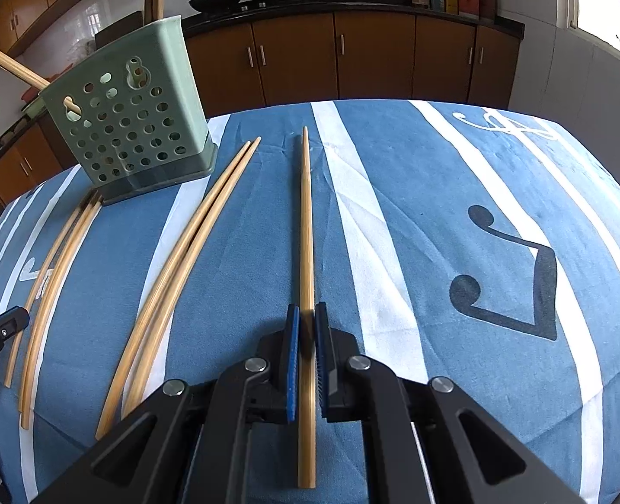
quick check: the point at column 244, row 386 or the point at column 146, row 362 closer to cam? -> The nearer one is the point at column 244, row 386.
I want the depth gap: how far behind the point at column 456, row 400 is the point at column 92, row 251? -> That's about 11.9 centimeters.
quick q: the point at column 186, row 212 under 10 centimeters from the cam? -> no
Find the distance between the point at column 133, row 48 and the camera. -> The camera is 11.2 centimeters from the point at column 133, row 48.
What is the depth value of the point at column 458, row 293? -> Estimated at 13.2 centimeters.
